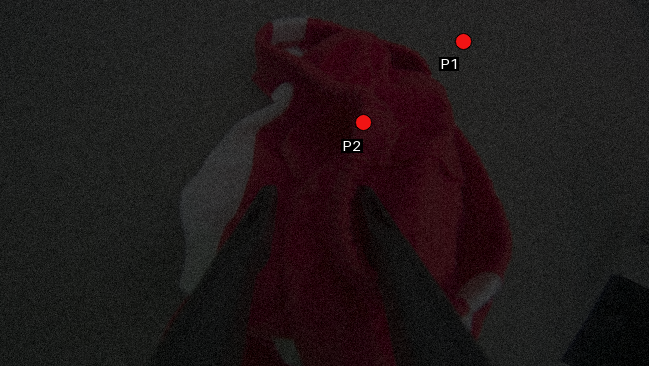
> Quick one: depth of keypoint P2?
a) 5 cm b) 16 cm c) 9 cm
c)
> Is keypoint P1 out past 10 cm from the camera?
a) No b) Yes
b)
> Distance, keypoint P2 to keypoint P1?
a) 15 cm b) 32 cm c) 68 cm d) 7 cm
a)
